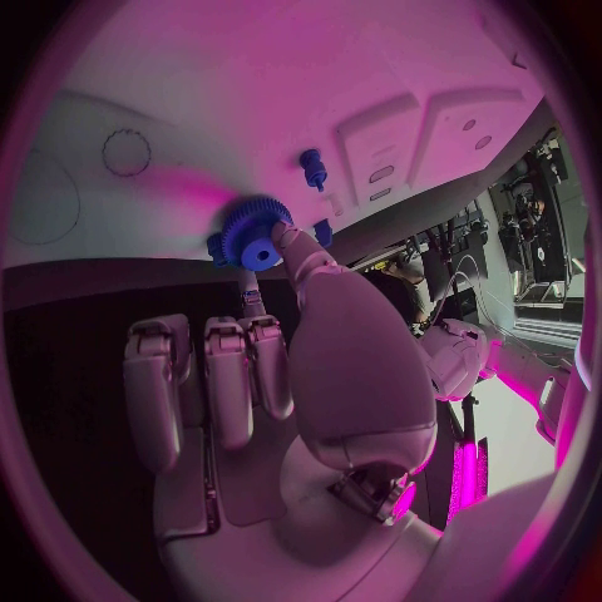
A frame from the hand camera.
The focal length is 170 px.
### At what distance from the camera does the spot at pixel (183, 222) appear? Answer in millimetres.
102 mm

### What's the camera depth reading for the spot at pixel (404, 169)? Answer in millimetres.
121 mm

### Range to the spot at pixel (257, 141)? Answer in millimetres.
71 mm

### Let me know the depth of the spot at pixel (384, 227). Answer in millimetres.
312 mm

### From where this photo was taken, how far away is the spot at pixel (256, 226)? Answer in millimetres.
123 mm

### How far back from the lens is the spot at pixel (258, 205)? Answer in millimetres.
115 mm

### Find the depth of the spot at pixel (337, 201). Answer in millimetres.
144 mm

